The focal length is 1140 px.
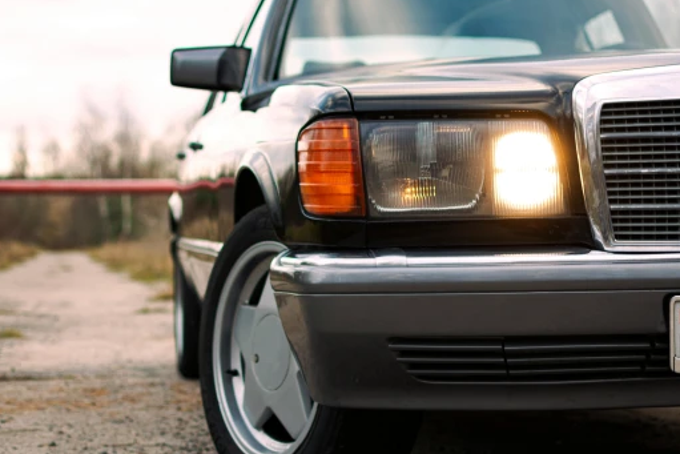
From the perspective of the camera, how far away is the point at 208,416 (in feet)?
10.9

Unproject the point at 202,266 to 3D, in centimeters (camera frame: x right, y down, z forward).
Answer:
(-53, 16, 446)

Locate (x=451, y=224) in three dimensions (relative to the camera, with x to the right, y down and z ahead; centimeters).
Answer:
(25, -1, 259)

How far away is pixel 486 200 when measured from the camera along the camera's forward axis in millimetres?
2603

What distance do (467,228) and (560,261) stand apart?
224 mm

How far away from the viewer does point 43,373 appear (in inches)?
219

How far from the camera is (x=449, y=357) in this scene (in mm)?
2563

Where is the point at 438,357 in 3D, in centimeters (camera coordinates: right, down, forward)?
(22, 29, 257)

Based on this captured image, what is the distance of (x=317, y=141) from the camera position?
2720 mm

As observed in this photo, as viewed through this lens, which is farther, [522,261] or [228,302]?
[228,302]

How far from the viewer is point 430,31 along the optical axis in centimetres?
390

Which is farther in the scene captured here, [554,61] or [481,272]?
[554,61]

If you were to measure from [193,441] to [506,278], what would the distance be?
1.76 m

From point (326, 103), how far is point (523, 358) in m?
0.75

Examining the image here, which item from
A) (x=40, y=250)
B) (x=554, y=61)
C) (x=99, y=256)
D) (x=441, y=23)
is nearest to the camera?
(x=554, y=61)

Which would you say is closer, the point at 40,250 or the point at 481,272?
the point at 481,272

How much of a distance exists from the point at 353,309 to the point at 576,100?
70 centimetres

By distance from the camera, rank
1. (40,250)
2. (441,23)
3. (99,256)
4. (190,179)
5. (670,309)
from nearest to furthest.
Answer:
(670,309) < (441,23) < (190,179) < (99,256) < (40,250)

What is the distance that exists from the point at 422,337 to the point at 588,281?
1.25 feet

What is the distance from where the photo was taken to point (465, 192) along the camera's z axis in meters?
2.61

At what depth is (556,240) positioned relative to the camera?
2.59 metres

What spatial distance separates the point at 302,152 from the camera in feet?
9.06

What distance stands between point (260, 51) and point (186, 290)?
1577mm
